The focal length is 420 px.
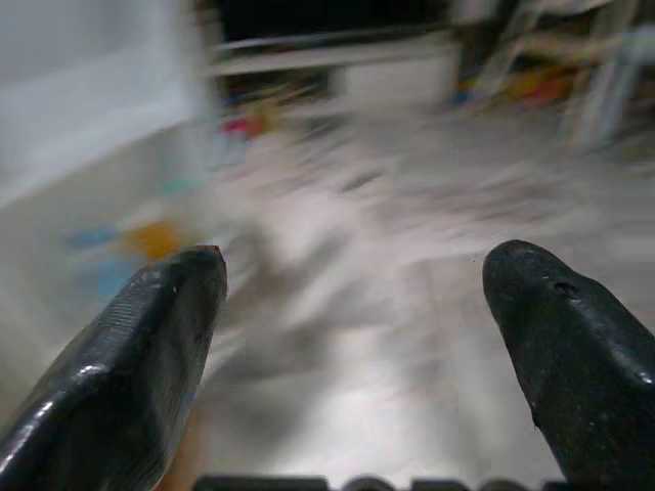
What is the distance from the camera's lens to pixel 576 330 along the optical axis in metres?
0.07

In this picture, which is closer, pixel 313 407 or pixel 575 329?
pixel 575 329

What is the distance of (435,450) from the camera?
82.0 cm

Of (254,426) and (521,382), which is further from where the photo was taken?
(254,426)

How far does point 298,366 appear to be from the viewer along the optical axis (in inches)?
38.08

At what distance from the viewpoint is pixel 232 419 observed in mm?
879

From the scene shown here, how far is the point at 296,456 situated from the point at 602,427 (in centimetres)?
86.3

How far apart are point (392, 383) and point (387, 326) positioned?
0.517 feet

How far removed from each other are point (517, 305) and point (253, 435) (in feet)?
2.89

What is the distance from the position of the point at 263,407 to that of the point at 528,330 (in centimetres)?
90.0

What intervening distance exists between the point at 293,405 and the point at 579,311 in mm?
901

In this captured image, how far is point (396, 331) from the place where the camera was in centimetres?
103.3

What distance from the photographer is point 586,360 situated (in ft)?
0.22

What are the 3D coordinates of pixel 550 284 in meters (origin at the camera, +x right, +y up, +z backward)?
(0.041, -0.008, -0.077)

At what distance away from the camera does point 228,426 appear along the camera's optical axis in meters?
0.87

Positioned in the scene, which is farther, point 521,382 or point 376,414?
point 376,414

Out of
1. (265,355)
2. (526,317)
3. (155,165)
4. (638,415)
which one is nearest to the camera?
(638,415)

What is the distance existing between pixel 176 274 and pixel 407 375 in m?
0.93

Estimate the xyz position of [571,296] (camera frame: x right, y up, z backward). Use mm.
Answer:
(42, -9, -72)

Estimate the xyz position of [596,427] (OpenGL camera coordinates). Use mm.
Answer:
(42, -29, -65)

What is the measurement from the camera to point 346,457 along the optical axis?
816 mm

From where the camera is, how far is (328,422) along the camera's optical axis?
0.87m

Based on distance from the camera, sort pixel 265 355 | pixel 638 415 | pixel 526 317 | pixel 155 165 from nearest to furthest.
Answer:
1. pixel 638 415
2. pixel 526 317
3. pixel 155 165
4. pixel 265 355
